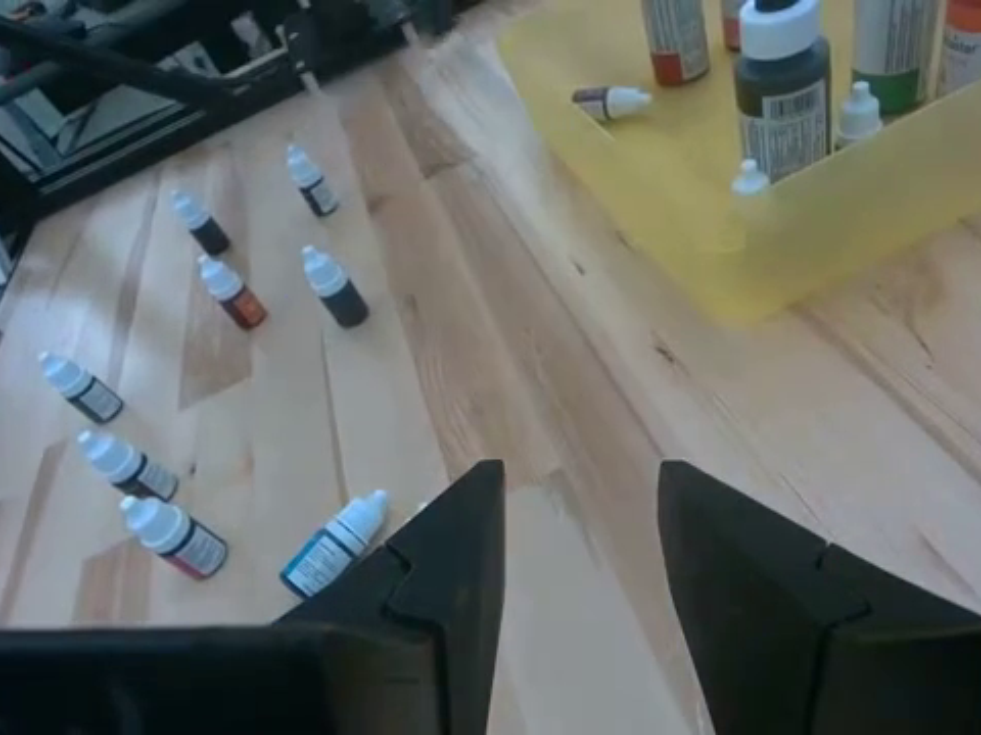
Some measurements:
Suppose a hand presses on the camera-view right side of the dark white-capped dropper bottle at (328,278) and shoves it sideways; will the dark white-capped dropper bottle at (328,278) go toward the gripper or away from the gripper?
away from the gripper
If you slide a sheet of paper up over the printed photo from its bottom edge, which of the dark white-capped dropper bottle at (328,278) or the white cap at (773,43) gets hidden first?
the dark white-capped dropper bottle
Moving leftward in the image from the dark white-capped dropper bottle at (328,278), is the gripper heading toward or away from the white cap at (773,43)?
away from
If this photo were flipped upside down, would the dark white-capped dropper bottle at (328,278) appear below the white cap at (773,43)?
no
